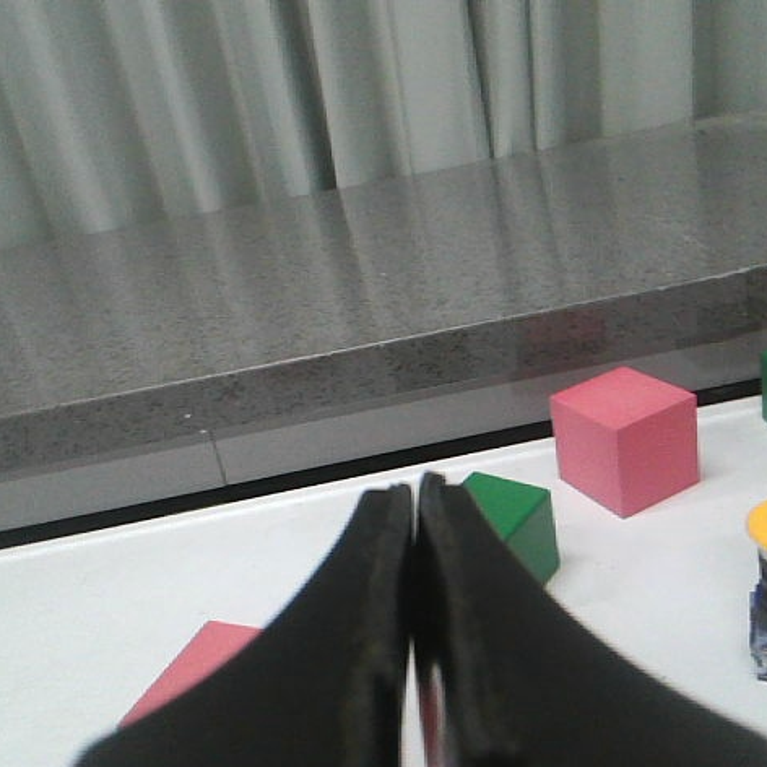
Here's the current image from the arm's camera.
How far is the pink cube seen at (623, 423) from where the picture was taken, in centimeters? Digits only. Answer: 45.0
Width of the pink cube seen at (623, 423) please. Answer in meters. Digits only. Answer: 0.084
